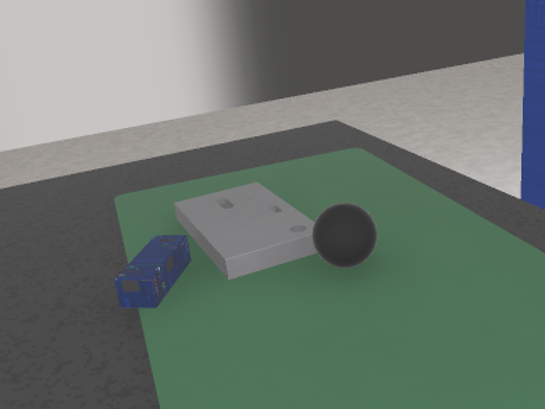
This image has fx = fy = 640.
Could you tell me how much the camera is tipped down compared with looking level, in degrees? about 21°
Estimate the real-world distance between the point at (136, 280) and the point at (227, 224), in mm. about 98 millimeters
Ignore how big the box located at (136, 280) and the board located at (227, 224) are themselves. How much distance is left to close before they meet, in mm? about 13 millimeters
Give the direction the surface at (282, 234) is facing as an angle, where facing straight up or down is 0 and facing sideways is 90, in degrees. about 1°
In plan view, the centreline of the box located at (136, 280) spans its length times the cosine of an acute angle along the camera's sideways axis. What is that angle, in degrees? about 77°
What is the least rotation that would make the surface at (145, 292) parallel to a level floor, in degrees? about 90°
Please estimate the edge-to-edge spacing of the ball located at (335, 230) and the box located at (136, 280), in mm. about 91 millimeters
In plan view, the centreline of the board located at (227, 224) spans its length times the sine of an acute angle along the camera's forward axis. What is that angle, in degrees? about 67°
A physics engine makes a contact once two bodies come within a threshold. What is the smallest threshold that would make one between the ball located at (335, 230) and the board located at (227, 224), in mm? about 7 millimeters
